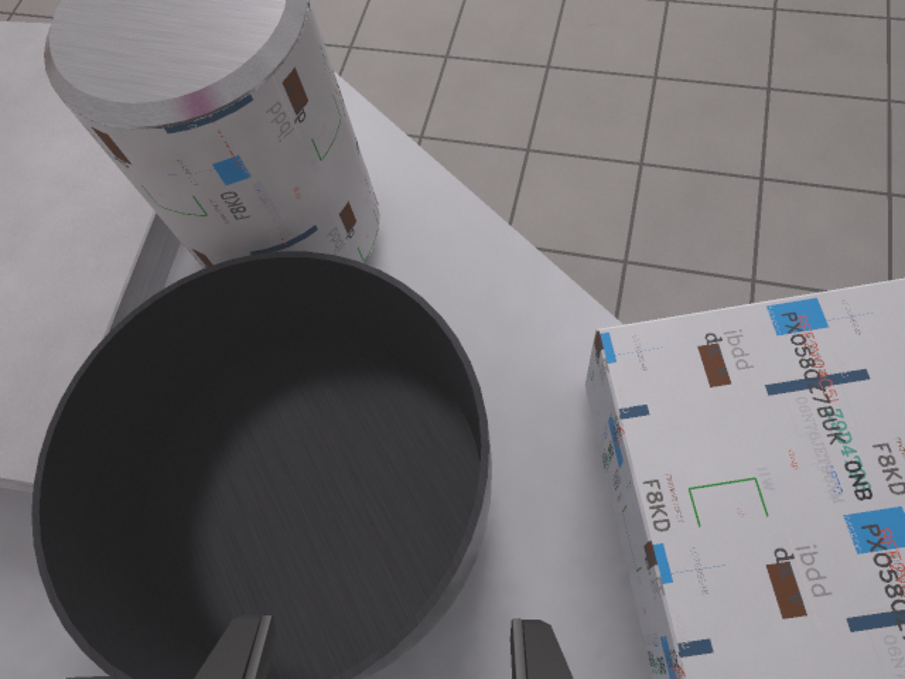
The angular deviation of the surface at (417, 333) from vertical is 3°.
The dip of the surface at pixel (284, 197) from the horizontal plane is 90°.
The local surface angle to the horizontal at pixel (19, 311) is 0°.
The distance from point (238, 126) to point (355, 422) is 11 cm.
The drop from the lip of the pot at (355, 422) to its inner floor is 5 cm.
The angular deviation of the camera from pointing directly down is 25°.
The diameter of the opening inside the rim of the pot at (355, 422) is 12 cm.
